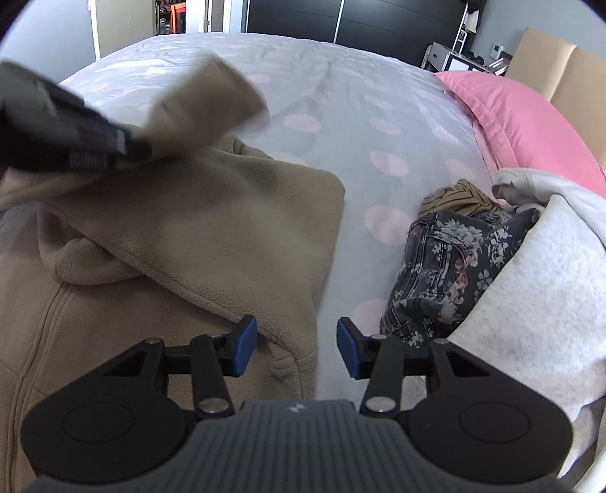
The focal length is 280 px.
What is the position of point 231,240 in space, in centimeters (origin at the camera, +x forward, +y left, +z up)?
(24.3, 5.9, 1.4)

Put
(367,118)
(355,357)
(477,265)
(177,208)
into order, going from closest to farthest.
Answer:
(355,357)
(477,265)
(177,208)
(367,118)

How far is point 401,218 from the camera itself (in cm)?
37.4

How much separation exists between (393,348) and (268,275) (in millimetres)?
160

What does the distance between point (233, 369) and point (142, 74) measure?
3.017ft

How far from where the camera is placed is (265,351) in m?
0.222

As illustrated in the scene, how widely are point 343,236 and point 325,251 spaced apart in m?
0.060

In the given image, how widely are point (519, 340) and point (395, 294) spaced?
5.40 inches

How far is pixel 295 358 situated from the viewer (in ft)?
0.682

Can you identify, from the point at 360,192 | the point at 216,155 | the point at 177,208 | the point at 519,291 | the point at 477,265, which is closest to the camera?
the point at 519,291

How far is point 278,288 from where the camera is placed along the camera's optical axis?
0.760 ft

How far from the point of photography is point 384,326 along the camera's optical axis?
25.7 cm

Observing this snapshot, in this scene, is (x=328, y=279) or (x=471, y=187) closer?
(x=328, y=279)

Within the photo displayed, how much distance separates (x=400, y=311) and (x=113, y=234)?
0.273 meters

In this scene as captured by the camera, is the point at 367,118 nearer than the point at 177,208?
No

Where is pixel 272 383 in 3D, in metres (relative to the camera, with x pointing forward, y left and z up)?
(0.211, 0.022, -0.102)

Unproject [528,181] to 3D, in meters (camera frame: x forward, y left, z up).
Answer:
(0.259, -0.286, 0.093)

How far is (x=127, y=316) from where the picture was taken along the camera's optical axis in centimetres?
22.3

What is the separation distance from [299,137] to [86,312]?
413 mm

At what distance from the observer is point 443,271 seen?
0.853ft

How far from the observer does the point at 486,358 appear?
162mm

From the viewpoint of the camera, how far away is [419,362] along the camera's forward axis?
0.082 meters

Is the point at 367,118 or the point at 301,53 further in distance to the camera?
the point at 301,53
